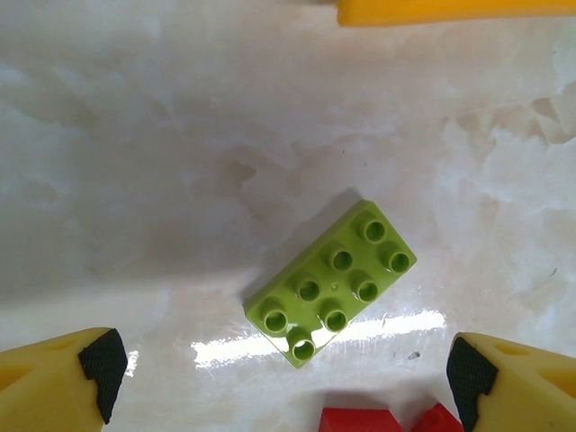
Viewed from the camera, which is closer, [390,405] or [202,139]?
[202,139]

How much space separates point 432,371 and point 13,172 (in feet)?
0.600

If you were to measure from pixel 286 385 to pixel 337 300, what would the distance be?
1.75 inches

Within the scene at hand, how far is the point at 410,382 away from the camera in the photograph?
0.157 metres

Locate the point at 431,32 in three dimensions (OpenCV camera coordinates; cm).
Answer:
(5.8, -7.2, 13.6)

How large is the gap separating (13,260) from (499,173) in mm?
191

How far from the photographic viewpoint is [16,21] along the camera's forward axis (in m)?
0.111

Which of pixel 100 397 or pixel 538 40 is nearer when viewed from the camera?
pixel 100 397

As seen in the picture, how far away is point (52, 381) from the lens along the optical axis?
0.067 m

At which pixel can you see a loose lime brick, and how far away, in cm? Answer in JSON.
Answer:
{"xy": [330, 281], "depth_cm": 13.2}

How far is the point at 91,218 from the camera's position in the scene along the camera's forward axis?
0.403 feet

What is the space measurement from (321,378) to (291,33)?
13.6 centimetres

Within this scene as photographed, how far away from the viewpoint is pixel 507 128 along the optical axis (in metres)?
0.148

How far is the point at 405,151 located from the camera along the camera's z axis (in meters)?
0.141

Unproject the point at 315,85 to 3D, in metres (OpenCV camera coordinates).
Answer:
(0.012, -0.049, 0.131)

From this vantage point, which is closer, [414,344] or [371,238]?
[371,238]

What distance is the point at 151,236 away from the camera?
127 mm

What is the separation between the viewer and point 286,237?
5.39 inches
